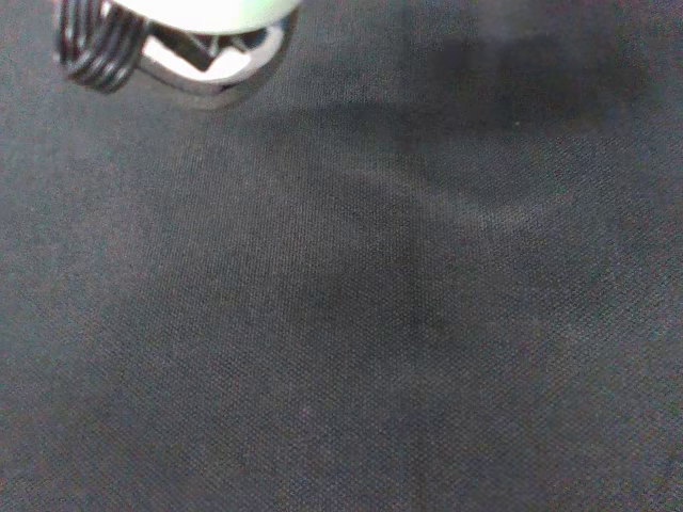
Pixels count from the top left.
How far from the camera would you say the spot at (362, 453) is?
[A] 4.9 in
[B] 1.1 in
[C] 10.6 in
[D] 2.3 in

[A]

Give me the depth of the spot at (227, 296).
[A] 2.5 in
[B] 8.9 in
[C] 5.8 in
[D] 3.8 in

[C]

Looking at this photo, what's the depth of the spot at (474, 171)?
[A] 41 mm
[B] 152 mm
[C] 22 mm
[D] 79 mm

[B]

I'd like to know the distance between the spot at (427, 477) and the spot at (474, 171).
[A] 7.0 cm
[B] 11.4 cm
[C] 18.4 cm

[A]

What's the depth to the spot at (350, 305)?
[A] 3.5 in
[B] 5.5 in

[B]

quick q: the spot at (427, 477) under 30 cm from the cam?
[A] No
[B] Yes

[B]

